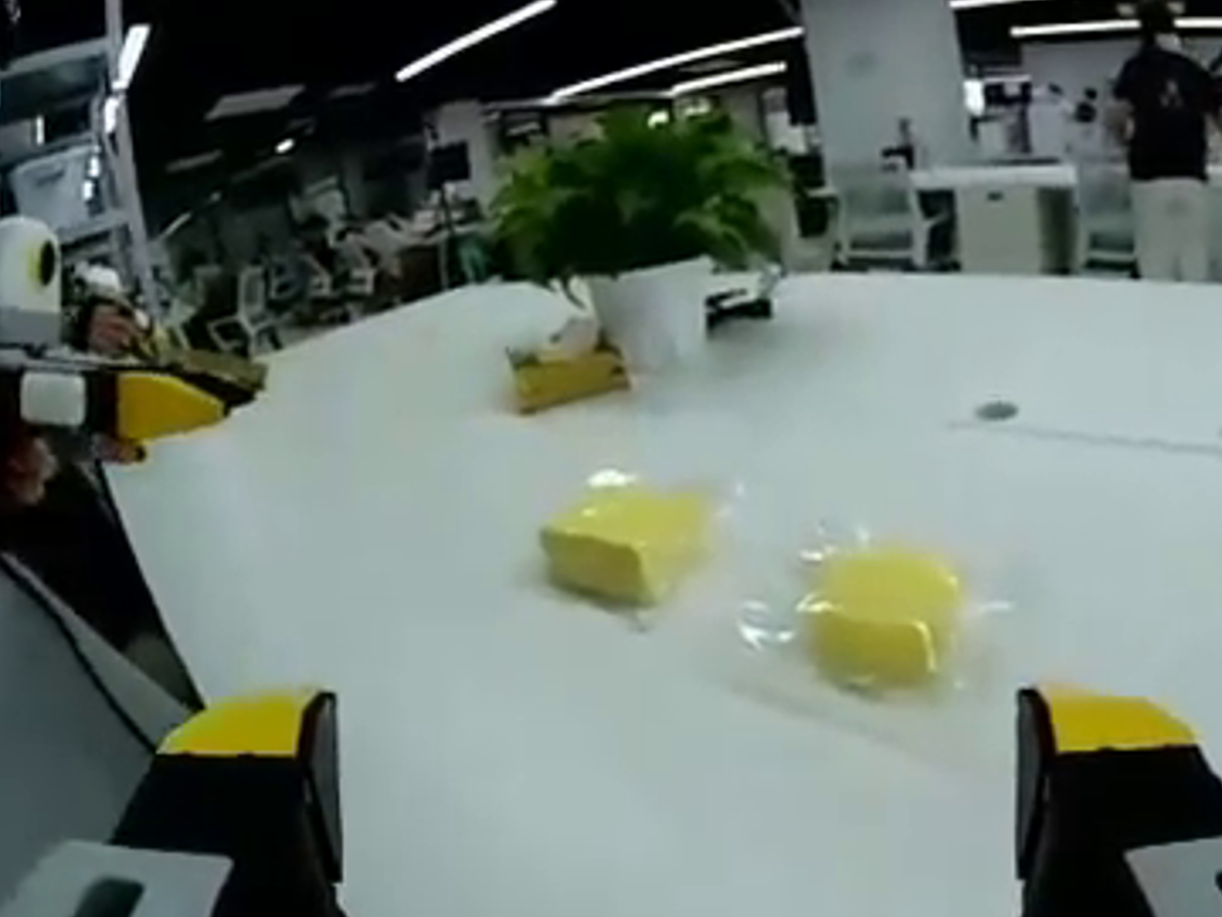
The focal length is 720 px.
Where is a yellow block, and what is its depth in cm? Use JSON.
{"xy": [622, 548], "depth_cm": 41.6}
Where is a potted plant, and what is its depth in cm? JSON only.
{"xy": [639, 208], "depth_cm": 78.0}
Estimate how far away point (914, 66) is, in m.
5.229
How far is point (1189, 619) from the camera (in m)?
0.296
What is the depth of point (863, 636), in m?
0.319
